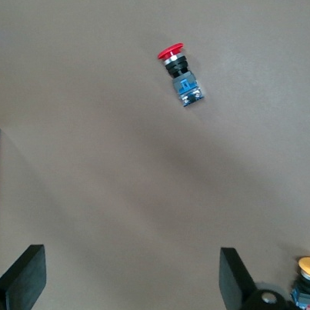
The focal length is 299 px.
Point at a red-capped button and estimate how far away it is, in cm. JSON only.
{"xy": [180, 75], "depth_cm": 38.4}
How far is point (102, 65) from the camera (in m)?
0.438
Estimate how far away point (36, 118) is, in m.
0.472
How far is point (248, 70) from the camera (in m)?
0.399
